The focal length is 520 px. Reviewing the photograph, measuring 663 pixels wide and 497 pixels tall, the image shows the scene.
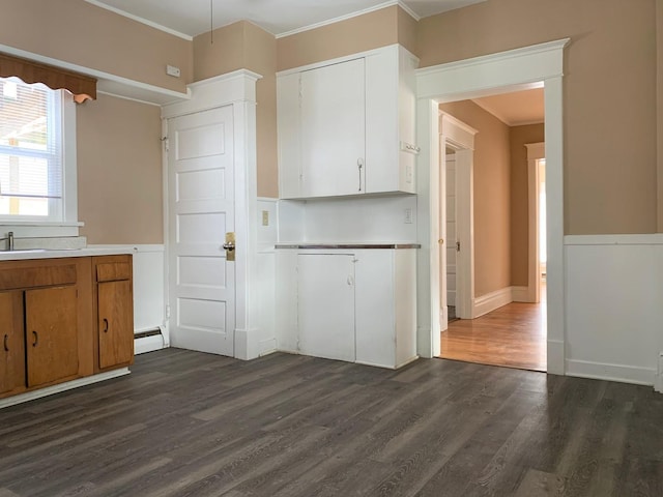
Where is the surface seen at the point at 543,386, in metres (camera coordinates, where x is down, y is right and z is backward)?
(0.87, 1.33, -3.28)

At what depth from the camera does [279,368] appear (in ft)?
12.6

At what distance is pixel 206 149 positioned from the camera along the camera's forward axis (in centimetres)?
436

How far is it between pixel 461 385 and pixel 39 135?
3413 mm

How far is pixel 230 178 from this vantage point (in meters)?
4.20

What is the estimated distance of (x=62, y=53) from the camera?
3586 millimetres

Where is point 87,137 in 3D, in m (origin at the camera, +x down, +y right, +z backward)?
(-0.86, -1.89, -4.05)

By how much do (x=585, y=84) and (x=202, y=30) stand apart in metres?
2.99

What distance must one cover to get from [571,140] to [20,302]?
360cm

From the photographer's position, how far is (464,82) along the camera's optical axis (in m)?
3.91

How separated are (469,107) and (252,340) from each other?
3812mm

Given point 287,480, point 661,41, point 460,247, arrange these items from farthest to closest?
point 460,247 → point 661,41 → point 287,480

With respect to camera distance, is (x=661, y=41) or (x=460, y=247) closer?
(x=661, y=41)

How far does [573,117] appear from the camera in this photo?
3.49 m

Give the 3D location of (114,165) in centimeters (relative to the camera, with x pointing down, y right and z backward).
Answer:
(-68, -176, -425)

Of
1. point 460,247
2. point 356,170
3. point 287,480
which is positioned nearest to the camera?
point 287,480

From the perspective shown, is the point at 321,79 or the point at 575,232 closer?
the point at 575,232

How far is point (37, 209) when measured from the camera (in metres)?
3.75

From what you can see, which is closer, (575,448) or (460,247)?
(575,448)

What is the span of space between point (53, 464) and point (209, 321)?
2168 mm

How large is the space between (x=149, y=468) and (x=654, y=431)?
7.68ft

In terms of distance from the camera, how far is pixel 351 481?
2049mm

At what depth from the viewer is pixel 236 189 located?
4156 millimetres
